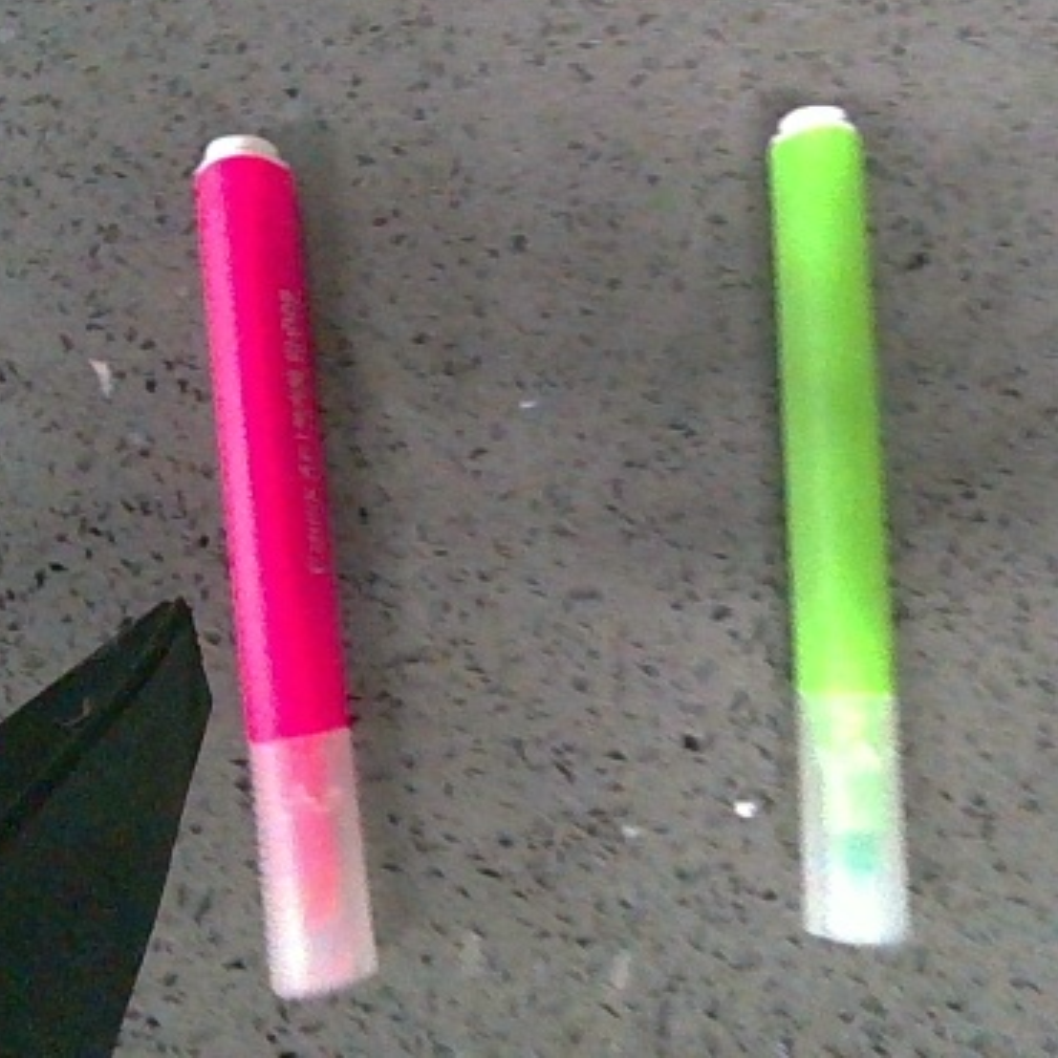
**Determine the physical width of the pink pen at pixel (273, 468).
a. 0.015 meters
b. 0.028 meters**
a

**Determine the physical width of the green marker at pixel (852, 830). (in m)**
0.015 meters.

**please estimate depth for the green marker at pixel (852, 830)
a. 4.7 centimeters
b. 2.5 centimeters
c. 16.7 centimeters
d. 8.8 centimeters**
c

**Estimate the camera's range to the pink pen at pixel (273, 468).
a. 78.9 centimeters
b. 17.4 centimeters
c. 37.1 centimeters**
b

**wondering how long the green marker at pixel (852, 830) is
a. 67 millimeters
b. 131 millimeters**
b

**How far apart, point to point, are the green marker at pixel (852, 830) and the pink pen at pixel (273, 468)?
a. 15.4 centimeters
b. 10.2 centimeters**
b

